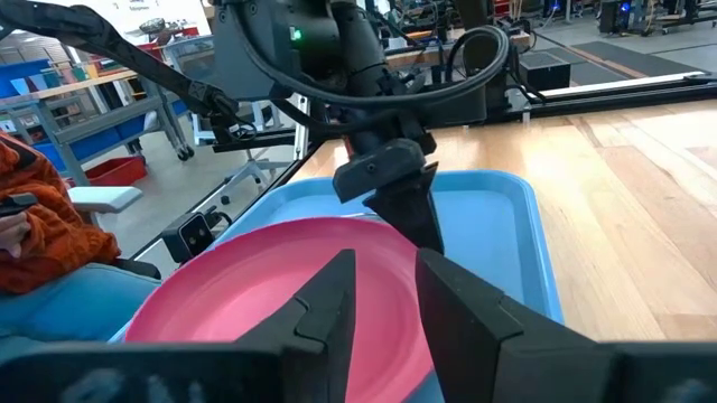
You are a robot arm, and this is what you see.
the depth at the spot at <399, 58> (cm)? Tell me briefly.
The spot at <399, 58> lies at roughly 191.2 centimeters from the camera.
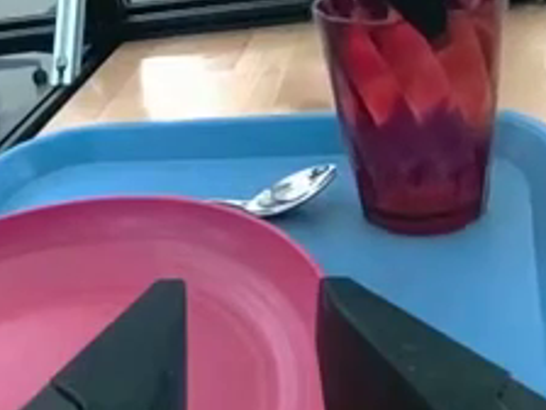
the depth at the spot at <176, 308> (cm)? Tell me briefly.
The spot at <176, 308> lies at roughly 9.2 centimeters from the camera.
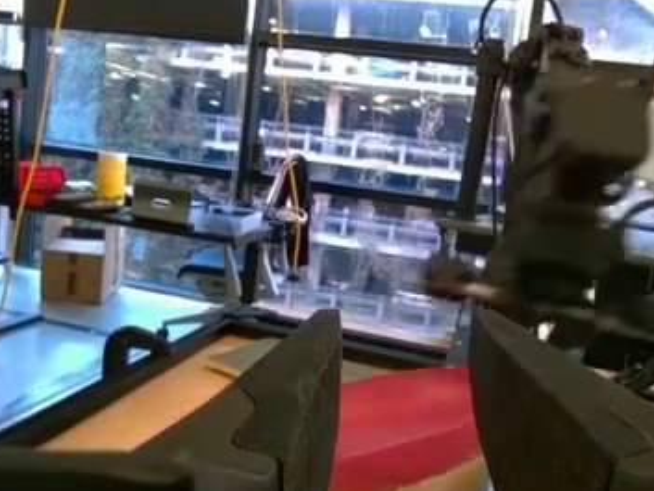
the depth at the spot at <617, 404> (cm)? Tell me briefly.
The spot at <617, 404> lies at roughly 6.8 centimeters from the camera.
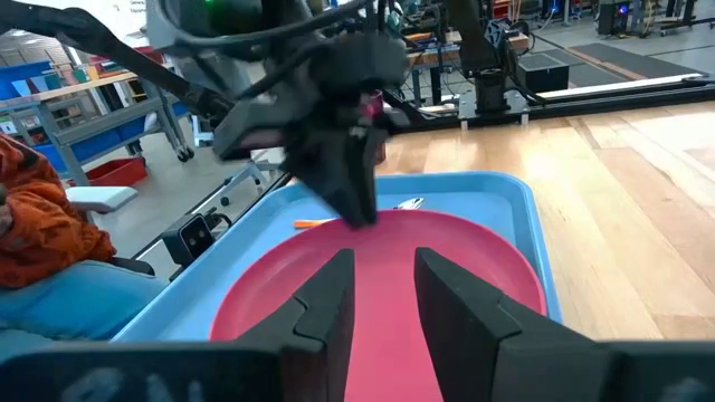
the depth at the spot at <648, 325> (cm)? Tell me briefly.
The spot at <648, 325> lies at roughly 24.2 centimeters from the camera.
